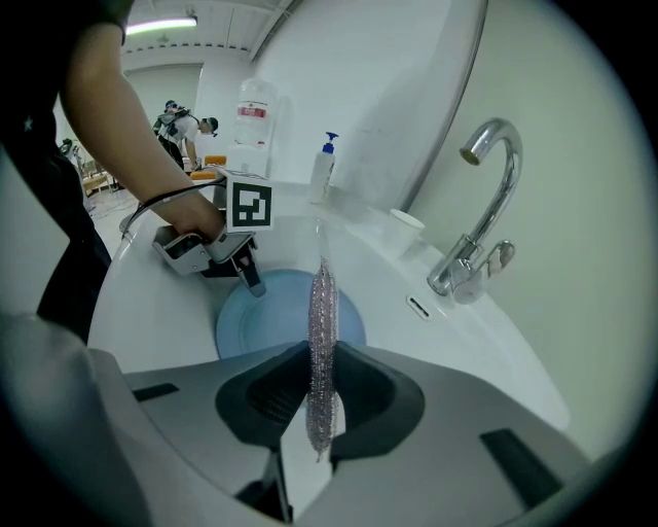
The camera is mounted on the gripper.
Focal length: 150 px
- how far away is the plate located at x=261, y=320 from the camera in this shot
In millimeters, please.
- 253 mm
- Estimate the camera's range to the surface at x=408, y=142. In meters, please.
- 0.306 m
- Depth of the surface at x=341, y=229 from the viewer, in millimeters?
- 348 mm
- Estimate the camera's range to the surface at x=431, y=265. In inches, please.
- 11.3 in
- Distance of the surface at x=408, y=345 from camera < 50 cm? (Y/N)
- Y
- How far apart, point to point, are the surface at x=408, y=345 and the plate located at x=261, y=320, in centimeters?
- 26.7 cm
